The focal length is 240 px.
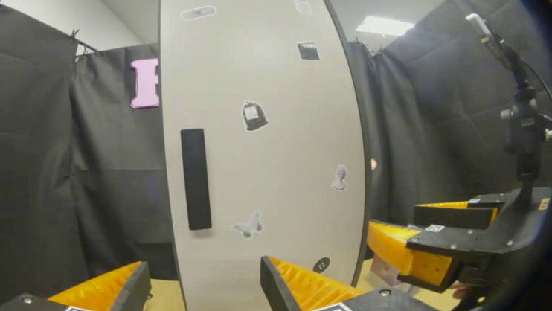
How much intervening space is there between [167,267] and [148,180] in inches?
14.37

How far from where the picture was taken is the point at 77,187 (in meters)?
0.623

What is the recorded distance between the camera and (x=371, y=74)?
1078 millimetres

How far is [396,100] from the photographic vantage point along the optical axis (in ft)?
3.503

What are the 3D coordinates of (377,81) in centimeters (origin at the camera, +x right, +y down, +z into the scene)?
(54.8, -40.3, 110.0)

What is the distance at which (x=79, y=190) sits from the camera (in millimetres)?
625

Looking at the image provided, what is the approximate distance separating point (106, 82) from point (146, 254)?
734 mm

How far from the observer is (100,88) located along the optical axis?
0.651 meters

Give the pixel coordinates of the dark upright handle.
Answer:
[193, 178]

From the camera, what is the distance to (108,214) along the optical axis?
650 mm

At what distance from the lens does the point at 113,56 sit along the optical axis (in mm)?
660

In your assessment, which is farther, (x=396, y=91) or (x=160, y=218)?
(x=396, y=91)

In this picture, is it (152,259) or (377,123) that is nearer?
(152,259)

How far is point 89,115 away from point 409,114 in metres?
1.391

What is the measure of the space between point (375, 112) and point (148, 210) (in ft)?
3.467

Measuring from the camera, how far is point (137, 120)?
688 mm

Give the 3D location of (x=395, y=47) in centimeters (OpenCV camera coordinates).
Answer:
(72.4, -63.4, 109.3)
